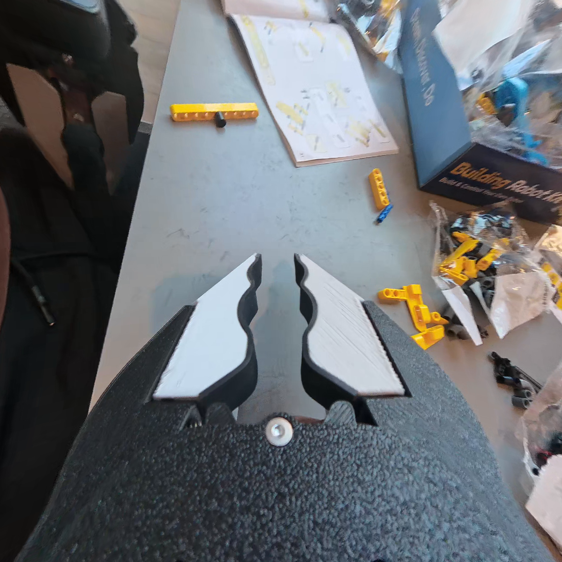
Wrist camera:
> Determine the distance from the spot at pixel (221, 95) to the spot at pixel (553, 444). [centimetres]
39.9 centimetres.
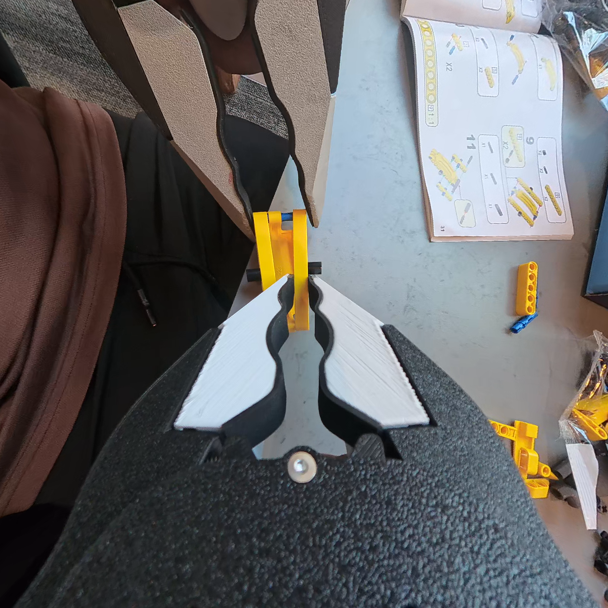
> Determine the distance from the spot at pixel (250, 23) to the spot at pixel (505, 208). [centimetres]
20.5 centimetres.
